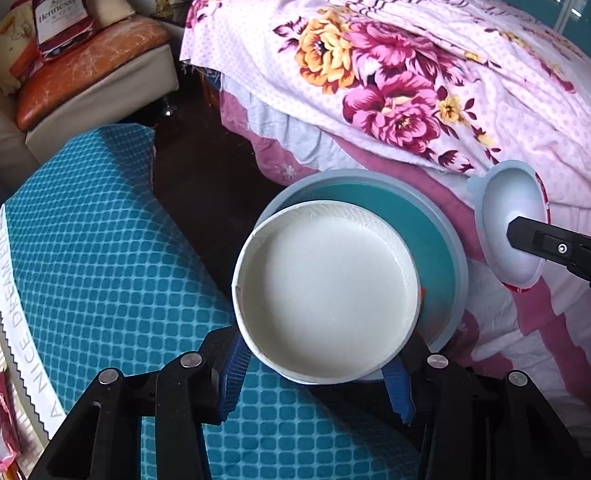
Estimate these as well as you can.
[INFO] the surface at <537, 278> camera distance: 11.6 centimetres
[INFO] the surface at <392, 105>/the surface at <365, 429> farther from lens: the surface at <392, 105>
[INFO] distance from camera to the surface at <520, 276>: 12.2 centimetres
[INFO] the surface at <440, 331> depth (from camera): 24.6 centimetres
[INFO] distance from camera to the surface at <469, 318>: 40.8 centimetres
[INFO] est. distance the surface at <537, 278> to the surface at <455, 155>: 17.6 centimetres
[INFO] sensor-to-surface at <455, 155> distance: 25.2 centimetres
